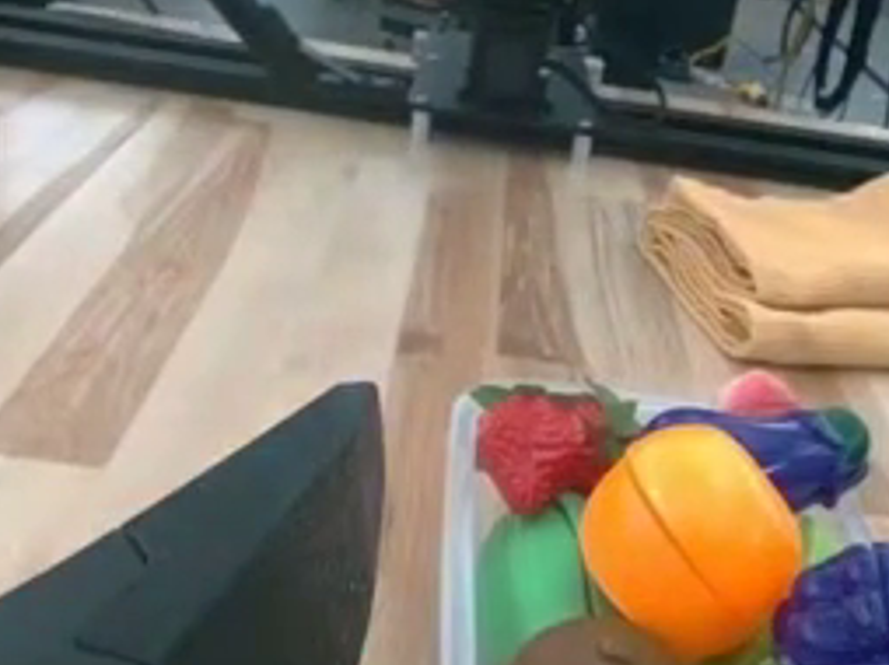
Question: The smooth orange: how wide? Round it.
Answer: Best guess: 5 cm.

Question: Between the smooth orange and the red strawberry at (540, 449), which is at greater depth?
Answer: Farther: the red strawberry

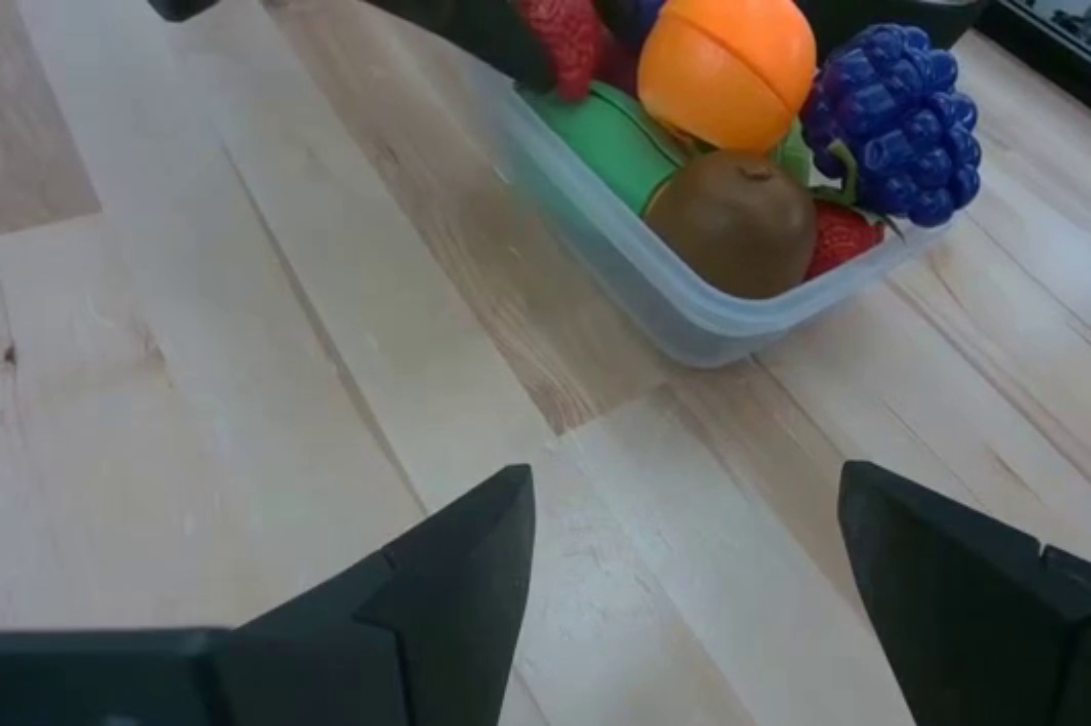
Question: The brown kiwi: how wide? Round it.
Answer: Best guess: 5 cm.

